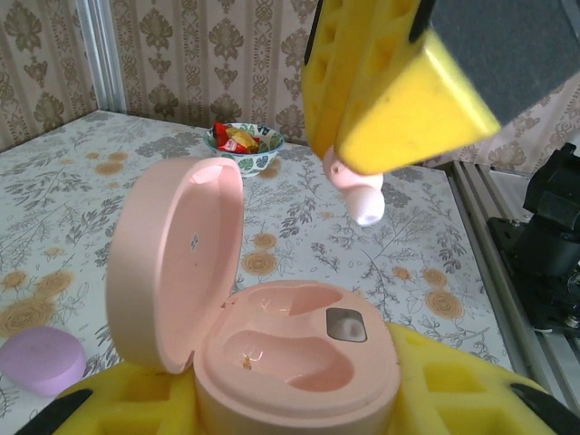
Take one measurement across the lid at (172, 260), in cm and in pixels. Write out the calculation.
Real span ≈ 3.5 cm
Endpoints: (150, 366), (194, 159)
Apparent span = √((194 - 150)² + (366 - 159)²) = 212 px
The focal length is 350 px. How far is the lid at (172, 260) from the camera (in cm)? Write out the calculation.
Distance = focal length · real span / apparent span = 350 · 3.5 / 212 = 5.8 cm
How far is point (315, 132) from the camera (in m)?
0.112
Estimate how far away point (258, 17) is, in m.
0.626
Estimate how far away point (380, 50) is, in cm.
9.2
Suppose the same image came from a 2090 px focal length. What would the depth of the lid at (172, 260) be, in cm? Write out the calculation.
Distance = focal length · real span / apparent span = 2090 · 3.5 / 212 = 34.5 cm
